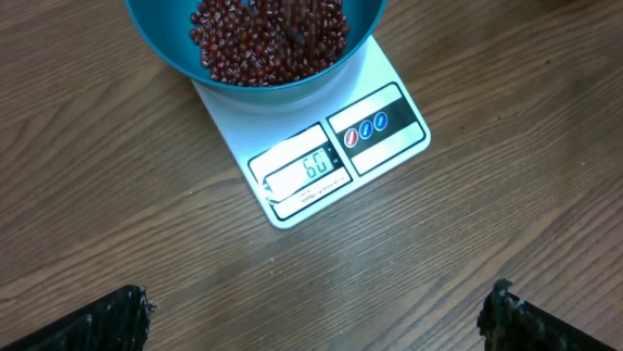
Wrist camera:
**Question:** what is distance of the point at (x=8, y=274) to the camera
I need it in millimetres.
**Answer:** about 286 mm

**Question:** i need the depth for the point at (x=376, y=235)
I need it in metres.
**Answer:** about 0.294 m

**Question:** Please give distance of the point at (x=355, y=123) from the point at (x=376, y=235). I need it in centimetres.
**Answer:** about 9.5 cm

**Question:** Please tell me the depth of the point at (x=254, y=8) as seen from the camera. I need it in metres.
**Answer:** about 0.285 m

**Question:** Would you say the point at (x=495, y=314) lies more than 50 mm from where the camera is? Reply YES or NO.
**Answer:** YES

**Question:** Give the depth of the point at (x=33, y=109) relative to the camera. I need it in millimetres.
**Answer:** about 312 mm

